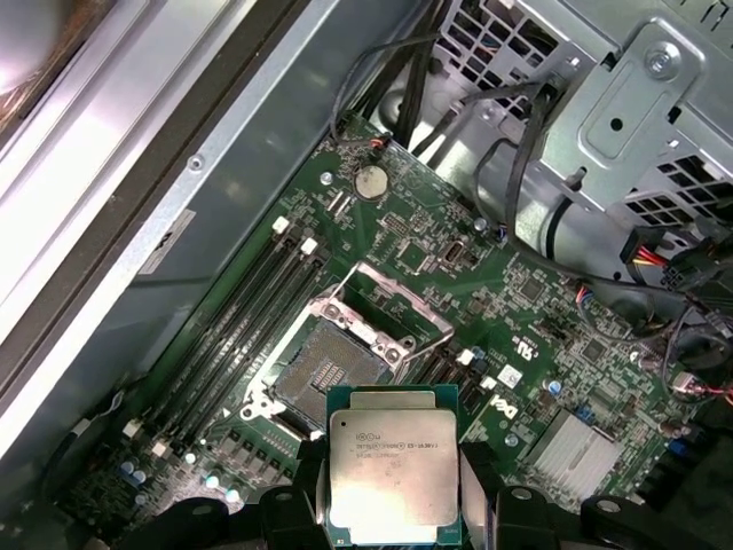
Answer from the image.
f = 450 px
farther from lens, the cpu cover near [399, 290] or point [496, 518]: The cpu cover near [399, 290]
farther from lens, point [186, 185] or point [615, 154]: Point [615, 154]
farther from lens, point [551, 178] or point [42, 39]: Point [42, 39]
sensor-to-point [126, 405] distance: 27.5 cm
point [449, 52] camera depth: 27.6 cm
